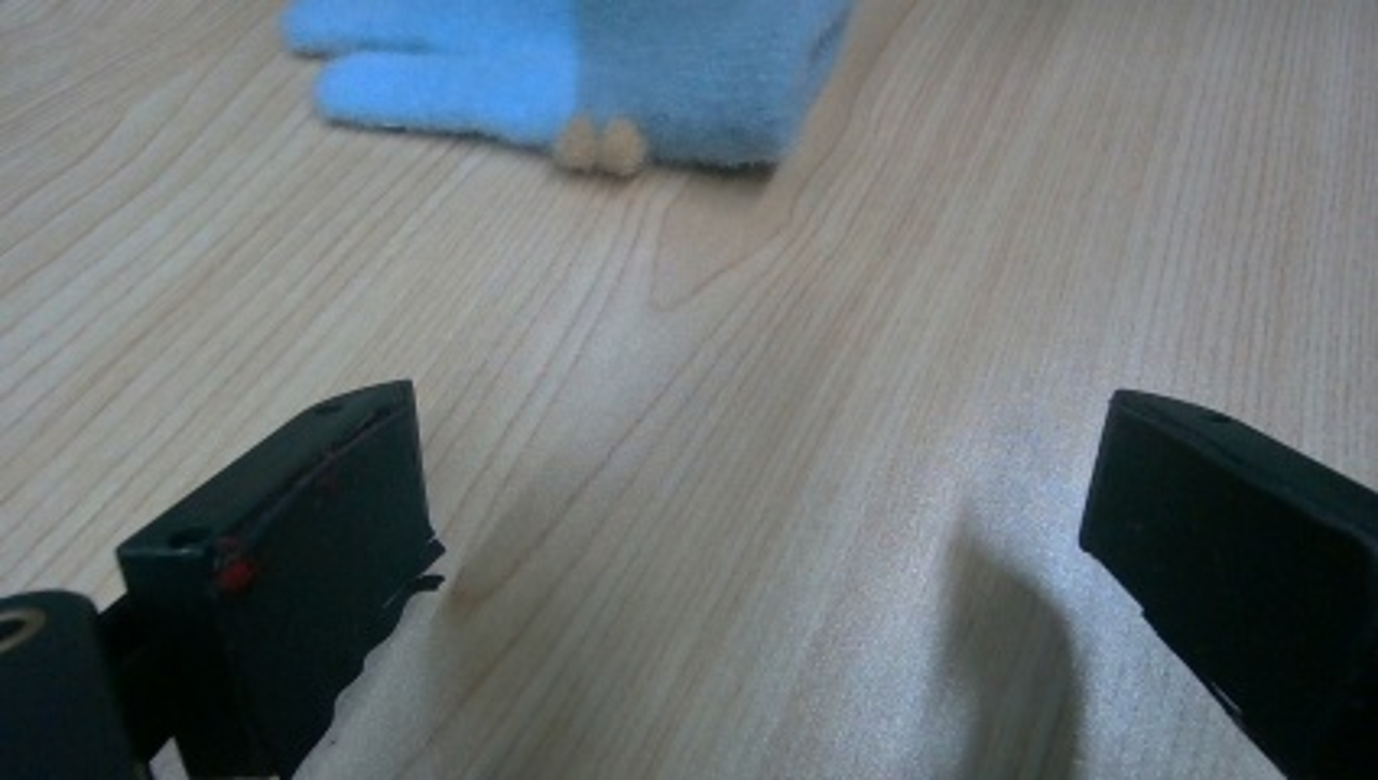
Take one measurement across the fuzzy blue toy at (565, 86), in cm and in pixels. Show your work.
Real span ~ 10.9 cm
Opposite edges: (320, 86), (820, 86)
Span in pixels = 820 - 320 = 500 px
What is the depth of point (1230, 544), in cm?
7.0
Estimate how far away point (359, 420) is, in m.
0.074
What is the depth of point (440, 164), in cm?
14.8
